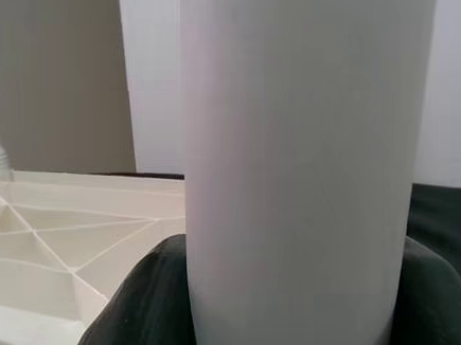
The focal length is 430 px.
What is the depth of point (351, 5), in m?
0.053
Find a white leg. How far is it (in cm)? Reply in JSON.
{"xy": [305, 50], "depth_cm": 5.4}
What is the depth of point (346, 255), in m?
0.059
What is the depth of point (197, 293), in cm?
6.7
